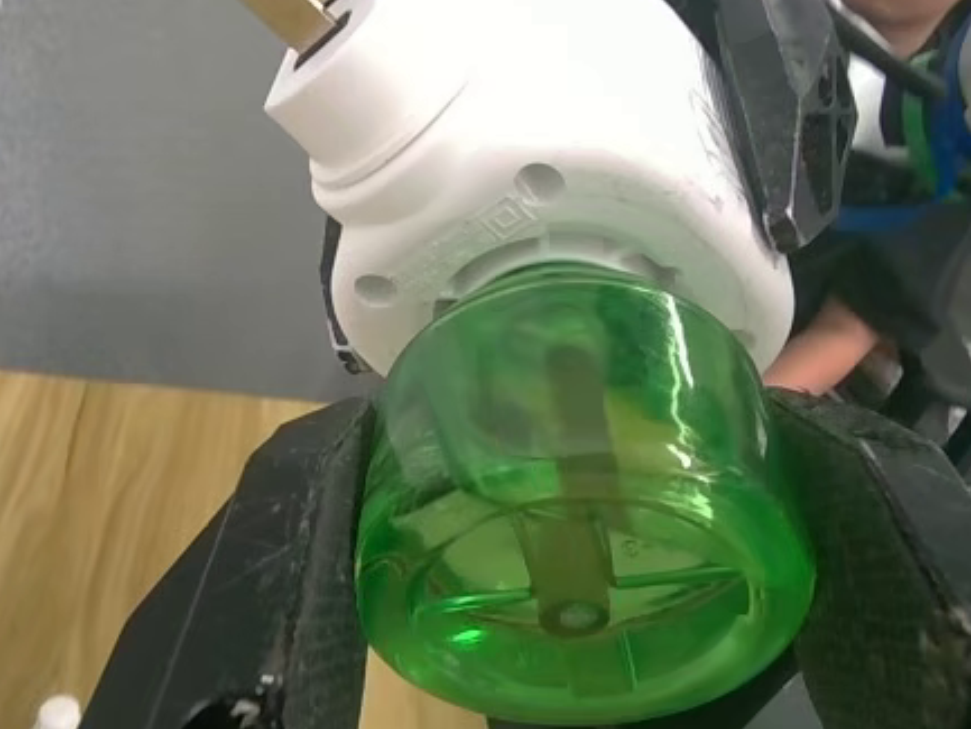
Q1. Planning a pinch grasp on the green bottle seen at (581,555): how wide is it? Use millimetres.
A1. 37

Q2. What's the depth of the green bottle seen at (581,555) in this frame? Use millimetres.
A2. 78

